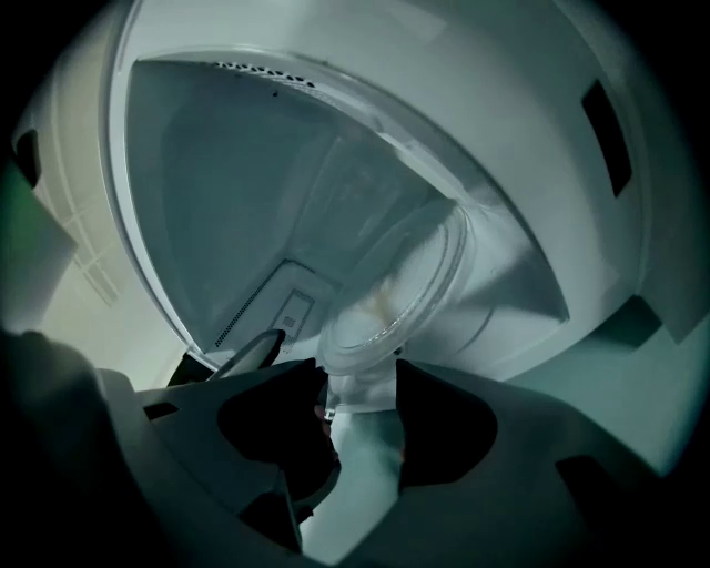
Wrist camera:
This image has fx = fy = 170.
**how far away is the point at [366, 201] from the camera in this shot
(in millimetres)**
about 275 millimetres

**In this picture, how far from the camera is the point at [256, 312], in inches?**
about 10.3 inches

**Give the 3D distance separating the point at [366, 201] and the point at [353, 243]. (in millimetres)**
about 90 millimetres

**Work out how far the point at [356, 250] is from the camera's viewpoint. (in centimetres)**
about 34.3 centimetres

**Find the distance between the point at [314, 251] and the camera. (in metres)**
about 0.359 metres

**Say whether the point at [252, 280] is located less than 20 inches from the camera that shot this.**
yes

